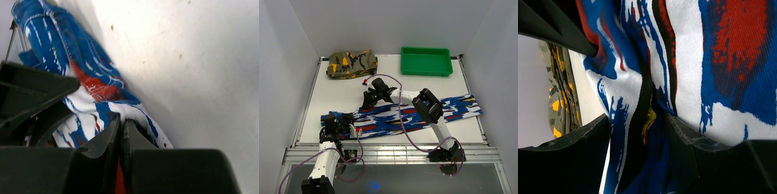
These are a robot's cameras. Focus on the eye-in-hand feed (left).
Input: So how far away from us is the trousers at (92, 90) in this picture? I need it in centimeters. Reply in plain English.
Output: The distance from the camera to the trousers at (92, 90) is 18.6 centimeters.
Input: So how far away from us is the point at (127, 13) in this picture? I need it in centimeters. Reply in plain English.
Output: The distance from the camera to the point at (127, 13) is 19.9 centimeters.
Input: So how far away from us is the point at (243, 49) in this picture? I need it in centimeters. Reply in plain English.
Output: The distance from the camera to the point at (243, 49) is 12.2 centimeters.
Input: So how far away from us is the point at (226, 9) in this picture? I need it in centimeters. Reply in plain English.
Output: The distance from the camera to the point at (226, 9) is 12.9 centimeters.
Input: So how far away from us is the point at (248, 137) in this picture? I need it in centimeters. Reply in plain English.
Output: The distance from the camera to the point at (248, 137) is 12.1 centimeters.
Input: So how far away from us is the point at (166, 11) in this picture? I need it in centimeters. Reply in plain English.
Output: The distance from the camera to the point at (166, 11) is 16.3 centimeters.
